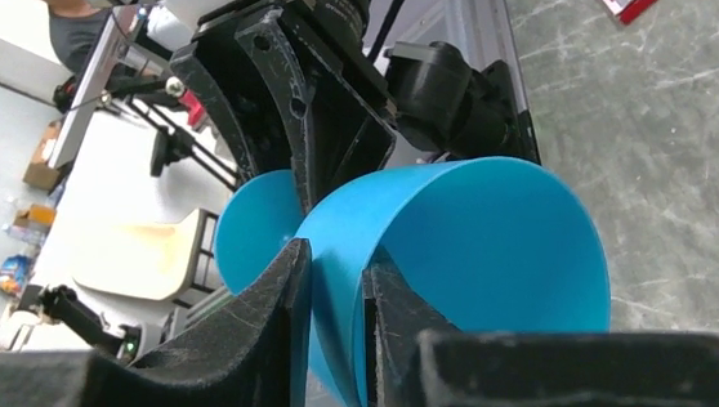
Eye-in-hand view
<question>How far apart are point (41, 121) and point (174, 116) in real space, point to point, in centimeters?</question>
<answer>Best guess: 76.0 centimeters.</answer>
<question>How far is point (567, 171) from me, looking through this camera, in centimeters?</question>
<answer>Somewhere near 49.4 centimeters.</answer>
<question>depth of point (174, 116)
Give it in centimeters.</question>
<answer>Looks like 278.5 centimeters.</answer>
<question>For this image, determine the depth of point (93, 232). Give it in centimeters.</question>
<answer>259.8 centimeters.</answer>
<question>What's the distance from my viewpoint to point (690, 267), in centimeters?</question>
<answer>I'd estimate 38.2 centimeters.</answer>
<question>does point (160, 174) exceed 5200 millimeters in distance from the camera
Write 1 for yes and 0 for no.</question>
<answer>0</answer>
